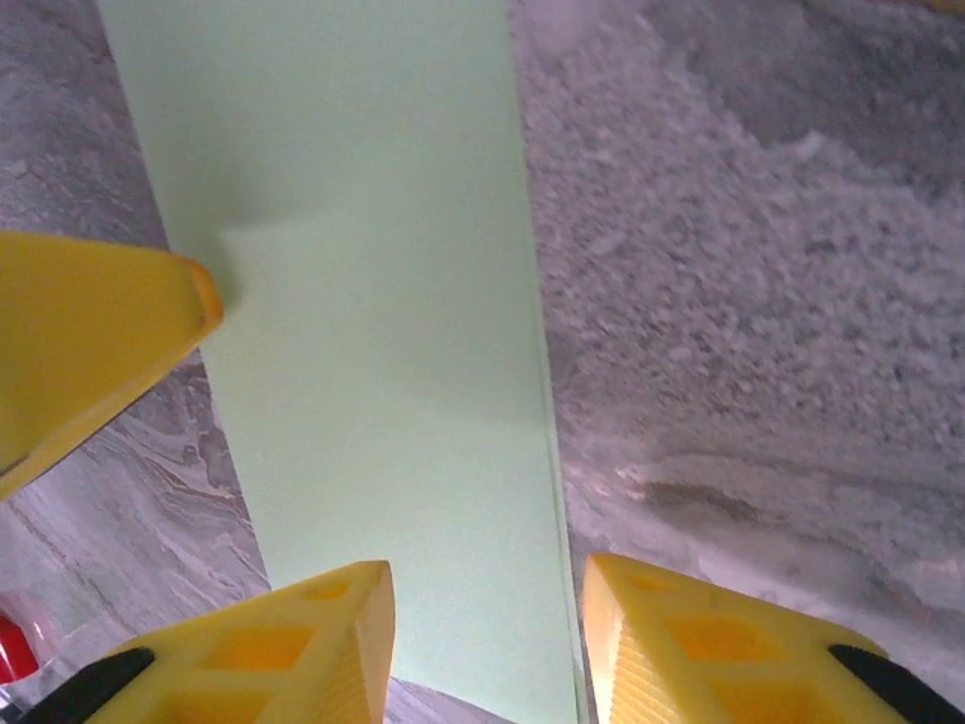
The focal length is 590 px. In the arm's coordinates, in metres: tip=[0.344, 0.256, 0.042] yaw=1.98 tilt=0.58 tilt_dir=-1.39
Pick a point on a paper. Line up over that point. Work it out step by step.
Paper: at (333, 144)
Spot straight below the gripper: (559, 510)
Error right in the picture ≈ -0.047 m
Error up in the picture ≈ 0.068 m
Picture right, in the arm's axes = (cos(yaw), sin(yaw)) = (cos(1.98), sin(1.98)) = (-0.398, 0.917)
Picture up, in the arm's axes = (-sin(yaw), cos(yaw)) = (-0.917, -0.398)
Move = error right * picture right + error up * picture up = -0.047 * (-0.398, 0.917) + 0.068 * (-0.917, -0.398) = (-0.044, -0.070) m
Target = tip + move = (0.344, 0.256) + (-0.044, -0.070) = (0.300, 0.186) m
Length of the move = sqrt((-0.044)^2 + (-0.070)^2) = 0.083 m
Lined up before the move (within 0.02 m)? 0.083 >= 0.02, so no
